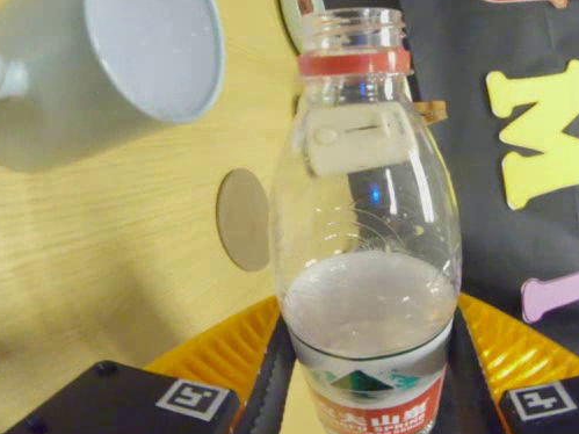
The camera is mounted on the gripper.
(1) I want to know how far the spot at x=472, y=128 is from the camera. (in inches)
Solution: around 29.9 in
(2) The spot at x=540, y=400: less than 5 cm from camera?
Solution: nope
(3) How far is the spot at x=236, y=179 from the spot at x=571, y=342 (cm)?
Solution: around 108.7 cm
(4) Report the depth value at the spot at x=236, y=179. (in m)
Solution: around 0.350 m
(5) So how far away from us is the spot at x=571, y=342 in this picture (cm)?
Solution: around 83.6 cm
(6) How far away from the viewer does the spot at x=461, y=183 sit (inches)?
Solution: around 31.5 in
